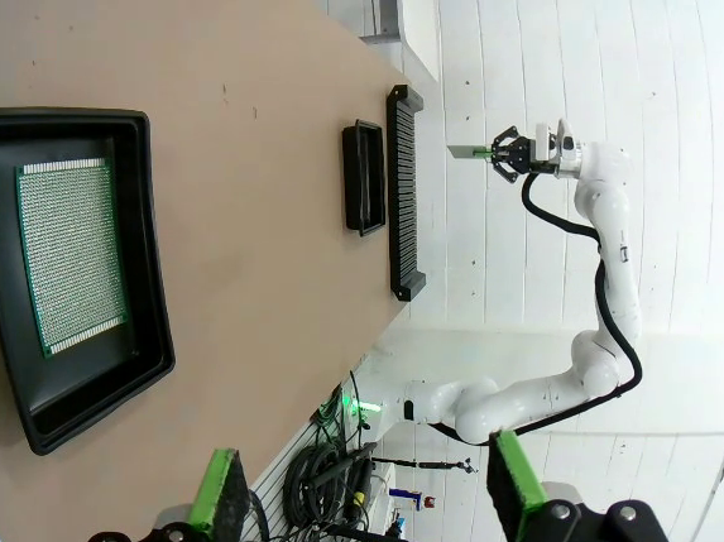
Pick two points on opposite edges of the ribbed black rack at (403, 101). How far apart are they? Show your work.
Physical span ≈ 48.4 cm
Opposite edges: (404, 85), (407, 301)
Span in pixels = sqrt((407 - 404)^2 + (301 - 85)^2) = 216 px
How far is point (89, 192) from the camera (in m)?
0.257
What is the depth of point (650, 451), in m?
2.122
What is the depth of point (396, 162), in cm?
94.3
